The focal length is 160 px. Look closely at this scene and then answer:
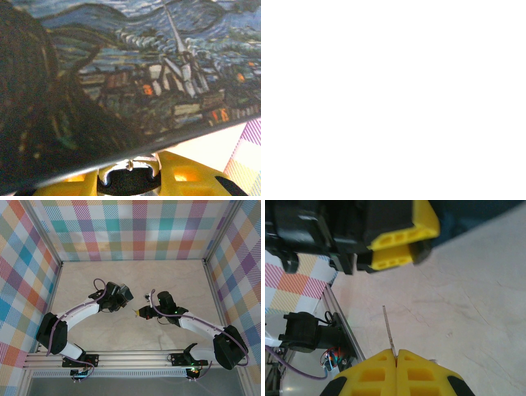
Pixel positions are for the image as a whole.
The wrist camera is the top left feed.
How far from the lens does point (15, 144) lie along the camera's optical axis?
0.041m

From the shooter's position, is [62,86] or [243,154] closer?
[62,86]

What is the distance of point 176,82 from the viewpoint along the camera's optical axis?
51 mm

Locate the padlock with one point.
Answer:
(129, 174)

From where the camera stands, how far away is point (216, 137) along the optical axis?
43.7 cm

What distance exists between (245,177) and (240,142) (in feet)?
0.396

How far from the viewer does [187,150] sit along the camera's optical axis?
14.10 inches

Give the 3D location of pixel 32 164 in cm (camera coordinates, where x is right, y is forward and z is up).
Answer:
(-2.5, 4.1, -1.7)

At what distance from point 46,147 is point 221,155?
0.589 metres

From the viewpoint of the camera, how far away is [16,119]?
41 millimetres

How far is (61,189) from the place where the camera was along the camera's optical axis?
0.053 metres

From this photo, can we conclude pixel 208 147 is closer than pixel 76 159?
No

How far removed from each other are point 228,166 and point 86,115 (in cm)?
74.8

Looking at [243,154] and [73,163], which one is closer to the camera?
[73,163]

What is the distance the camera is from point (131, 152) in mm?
48

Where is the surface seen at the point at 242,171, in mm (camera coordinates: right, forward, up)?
(423, 584, -268)

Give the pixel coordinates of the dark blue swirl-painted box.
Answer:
(163, 82)

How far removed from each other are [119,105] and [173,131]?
0.062 ft

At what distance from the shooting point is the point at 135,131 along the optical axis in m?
0.048
